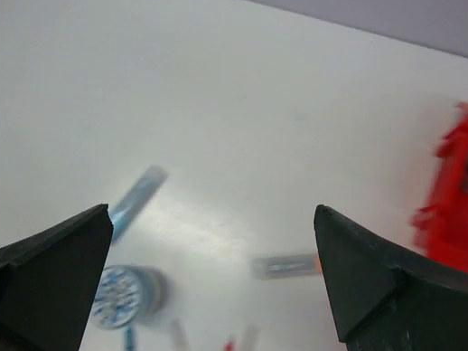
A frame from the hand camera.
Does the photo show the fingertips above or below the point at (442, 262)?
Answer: above
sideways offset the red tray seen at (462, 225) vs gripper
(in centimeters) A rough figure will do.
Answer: right 27
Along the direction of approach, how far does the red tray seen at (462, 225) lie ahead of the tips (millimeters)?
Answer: 124
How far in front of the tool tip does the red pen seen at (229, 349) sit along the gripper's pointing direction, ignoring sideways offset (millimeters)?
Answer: 19
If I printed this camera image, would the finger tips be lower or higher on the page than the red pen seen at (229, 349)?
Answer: higher
